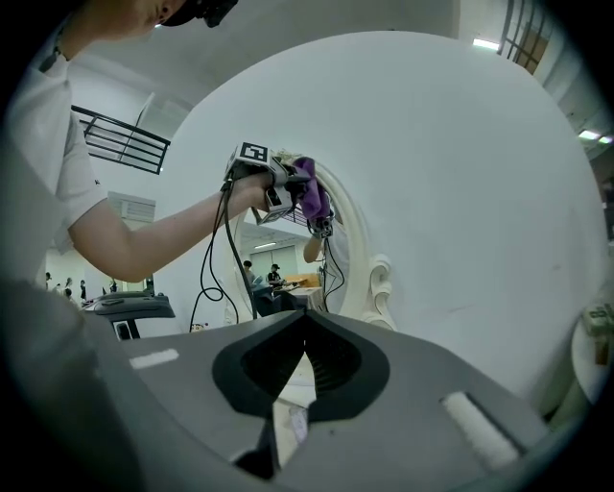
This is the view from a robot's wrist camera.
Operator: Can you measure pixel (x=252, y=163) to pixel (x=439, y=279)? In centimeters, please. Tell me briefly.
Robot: Between pixel (x=252, y=163) and pixel (x=439, y=279), the distance is 45.3 centimetres.
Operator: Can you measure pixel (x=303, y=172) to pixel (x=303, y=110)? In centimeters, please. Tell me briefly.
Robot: Between pixel (x=303, y=172) and pixel (x=303, y=110), the distance is 34.3 centimetres.
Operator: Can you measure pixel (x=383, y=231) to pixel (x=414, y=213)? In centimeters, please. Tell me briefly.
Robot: Between pixel (x=383, y=231) and pixel (x=414, y=213), the distance is 8.6 centimetres.
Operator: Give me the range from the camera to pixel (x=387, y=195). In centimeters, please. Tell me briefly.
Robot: The camera sees pixel (x=387, y=195) at a depth of 31.2 centimetres.
